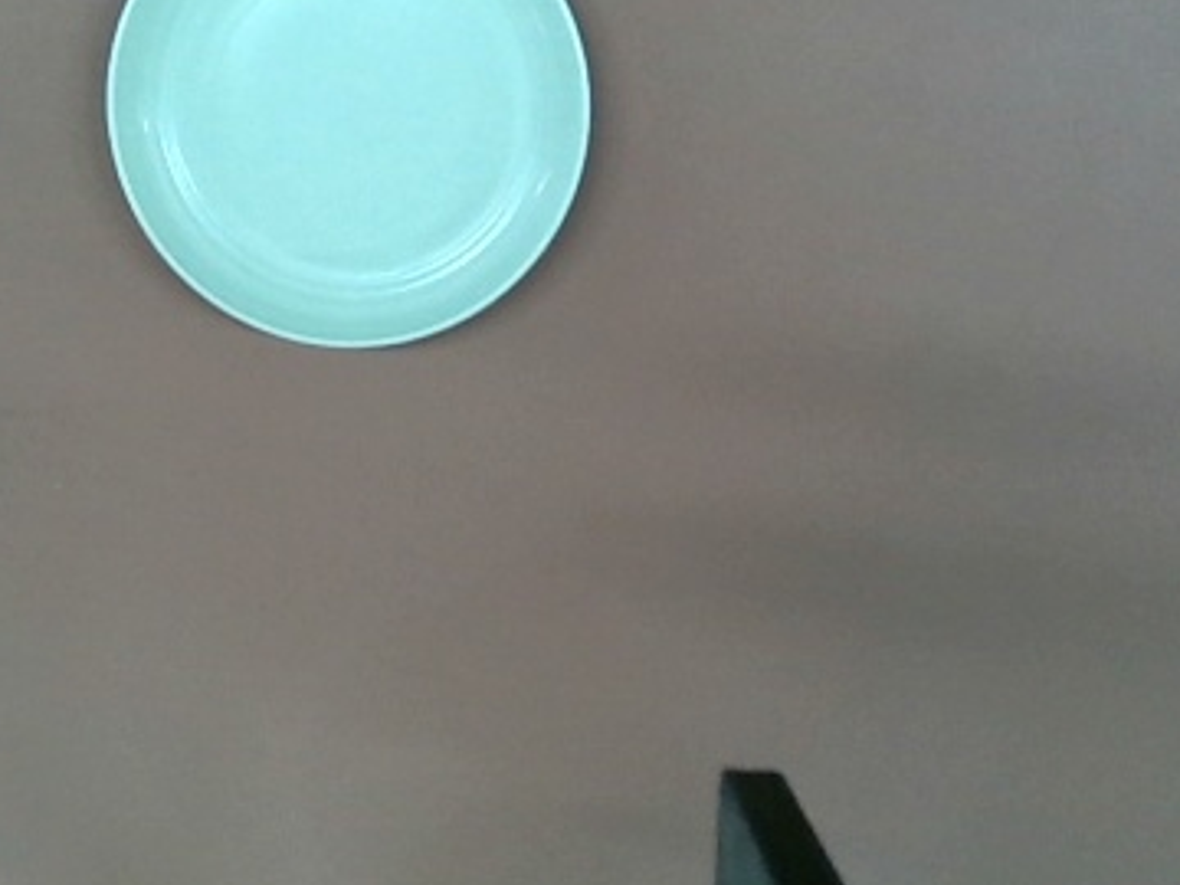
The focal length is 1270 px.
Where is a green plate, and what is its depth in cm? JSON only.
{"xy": [349, 99], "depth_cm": 54.1}
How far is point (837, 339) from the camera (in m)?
0.56
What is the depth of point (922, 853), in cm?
62.7
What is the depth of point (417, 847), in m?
0.64
